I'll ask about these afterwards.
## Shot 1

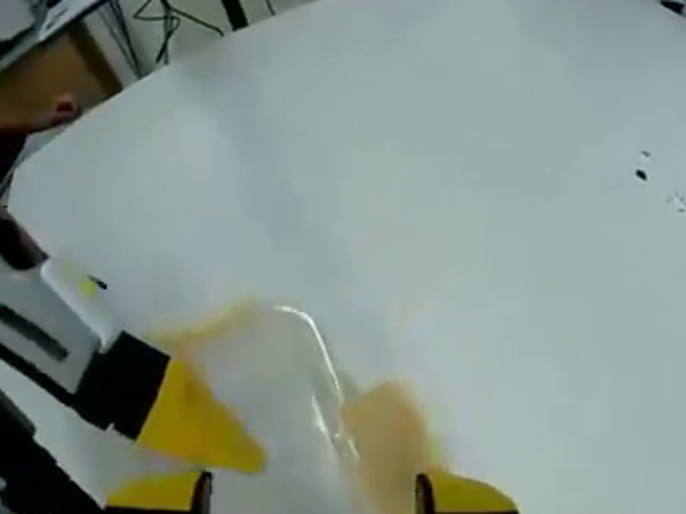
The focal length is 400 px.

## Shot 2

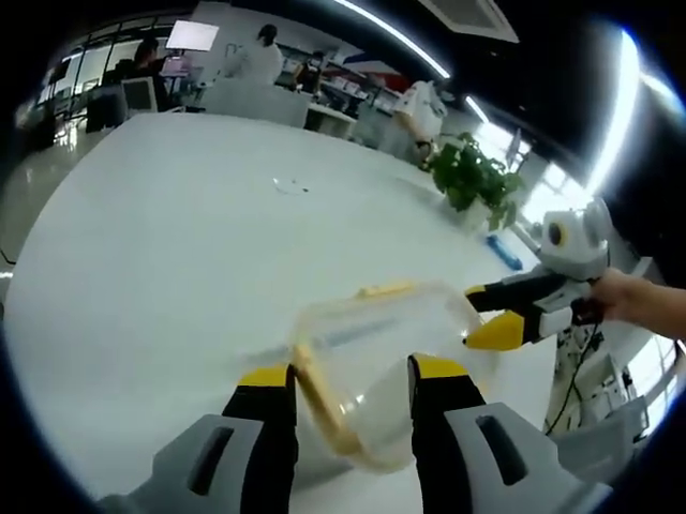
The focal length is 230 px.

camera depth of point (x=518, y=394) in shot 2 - 23 cm.
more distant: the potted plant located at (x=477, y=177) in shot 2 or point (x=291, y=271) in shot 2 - The potted plant located at (x=477, y=177) in shot 2.
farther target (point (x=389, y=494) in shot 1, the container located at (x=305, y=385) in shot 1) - The container located at (x=305, y=385) in shot 1.
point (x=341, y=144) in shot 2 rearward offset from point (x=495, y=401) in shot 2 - 70 cm.
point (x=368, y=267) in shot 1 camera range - 26 cm.
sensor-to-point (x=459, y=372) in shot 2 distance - 8 cm.
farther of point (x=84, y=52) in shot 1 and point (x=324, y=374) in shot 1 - Point (x=84, y=52) in shot 1.
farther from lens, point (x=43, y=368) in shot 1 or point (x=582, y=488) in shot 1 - Point (x=582, y=488) in shot 1.
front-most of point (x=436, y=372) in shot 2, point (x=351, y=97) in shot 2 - Point (x=436, y=372) in shot 2.
